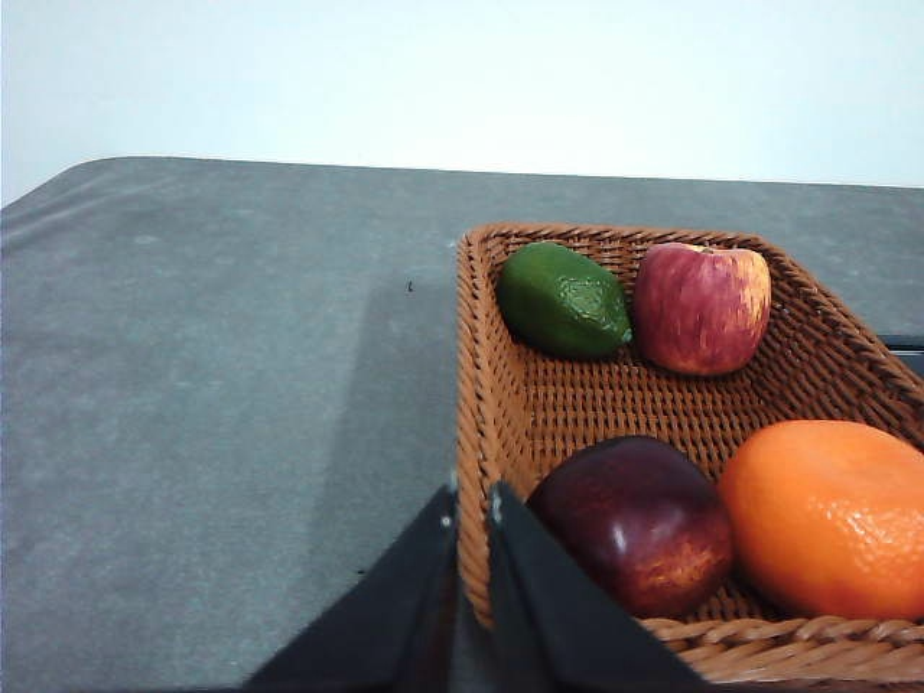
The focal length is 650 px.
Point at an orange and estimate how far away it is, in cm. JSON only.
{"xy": [823, 497], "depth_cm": 21.1}
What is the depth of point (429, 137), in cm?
69.4
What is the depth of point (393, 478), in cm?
30.6
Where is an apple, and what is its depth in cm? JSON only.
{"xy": [700, 299], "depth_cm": 33.1}
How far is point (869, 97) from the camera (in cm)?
68.3
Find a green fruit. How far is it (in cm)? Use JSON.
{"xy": [563, 303], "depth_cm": 35.2}
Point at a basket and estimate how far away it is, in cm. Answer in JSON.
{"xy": [530, 407], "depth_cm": 33.7}
